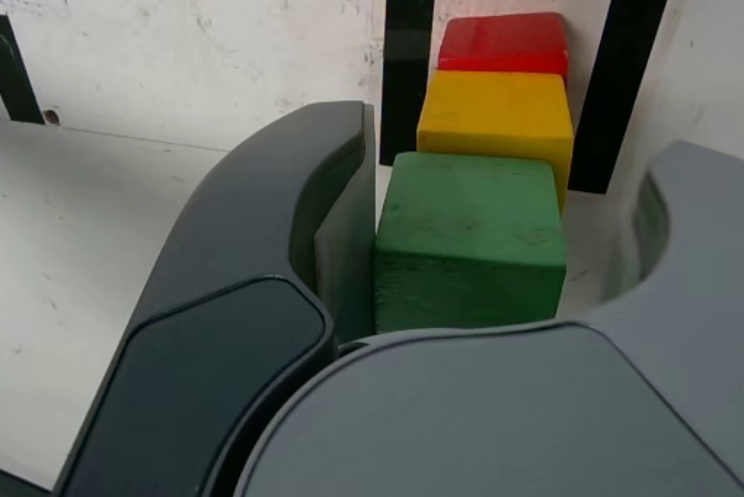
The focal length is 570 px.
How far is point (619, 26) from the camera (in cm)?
20.0
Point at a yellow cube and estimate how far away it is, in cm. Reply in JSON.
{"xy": [497, 114], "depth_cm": 15.0}
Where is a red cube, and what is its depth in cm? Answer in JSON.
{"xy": [504, 44], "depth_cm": 18.2}
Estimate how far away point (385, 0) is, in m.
0.21
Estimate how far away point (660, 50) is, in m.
0.20
